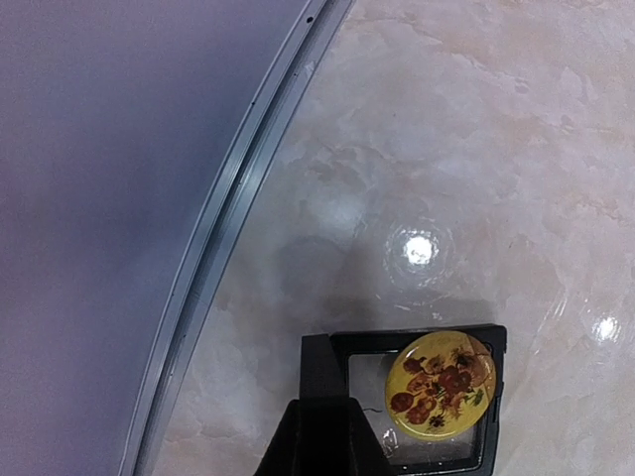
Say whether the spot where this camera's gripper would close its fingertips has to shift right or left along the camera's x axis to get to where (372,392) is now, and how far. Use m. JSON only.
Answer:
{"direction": "right", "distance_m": 0.020}

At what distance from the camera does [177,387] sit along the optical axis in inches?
5.79

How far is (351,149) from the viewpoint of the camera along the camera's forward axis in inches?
5.67

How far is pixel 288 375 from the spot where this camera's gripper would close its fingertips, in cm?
4.8

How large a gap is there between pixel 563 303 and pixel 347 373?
98 millimetres

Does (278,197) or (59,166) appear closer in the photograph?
(59,166)

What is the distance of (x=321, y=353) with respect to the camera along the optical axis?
107 mm

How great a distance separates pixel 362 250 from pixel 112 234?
0.104 metres

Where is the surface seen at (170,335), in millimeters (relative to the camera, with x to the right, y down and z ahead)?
(-80, 52, 172)

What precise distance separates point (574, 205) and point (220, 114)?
0.579 ft

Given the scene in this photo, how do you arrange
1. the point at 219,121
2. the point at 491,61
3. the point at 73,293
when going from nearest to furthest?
the point at 73,293 → the point at 491,61 → the point at 219,121

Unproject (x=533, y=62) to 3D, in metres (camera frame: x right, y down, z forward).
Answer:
(0.105, -0.086, 0.134)

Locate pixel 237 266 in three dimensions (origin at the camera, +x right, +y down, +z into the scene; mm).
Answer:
(-34, 12, 147)

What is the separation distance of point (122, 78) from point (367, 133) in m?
0.100

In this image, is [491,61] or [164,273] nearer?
[491,61]

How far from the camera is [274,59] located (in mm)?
190

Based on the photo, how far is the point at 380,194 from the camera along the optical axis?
140mm

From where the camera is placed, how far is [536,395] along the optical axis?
123 mm

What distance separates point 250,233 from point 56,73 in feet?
0.325

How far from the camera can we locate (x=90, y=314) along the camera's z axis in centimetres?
13.0

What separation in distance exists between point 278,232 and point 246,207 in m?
0.018

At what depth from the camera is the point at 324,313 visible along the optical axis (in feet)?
0.459

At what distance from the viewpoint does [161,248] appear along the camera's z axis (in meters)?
0.163

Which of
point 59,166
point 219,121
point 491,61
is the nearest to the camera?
point 59,166

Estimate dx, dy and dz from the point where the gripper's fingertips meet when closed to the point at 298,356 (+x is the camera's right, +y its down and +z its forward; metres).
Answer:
(-0.010, -0.002, 0.046)

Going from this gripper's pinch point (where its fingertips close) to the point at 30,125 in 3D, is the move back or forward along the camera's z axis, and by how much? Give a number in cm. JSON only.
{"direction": "back", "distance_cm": 1.9}
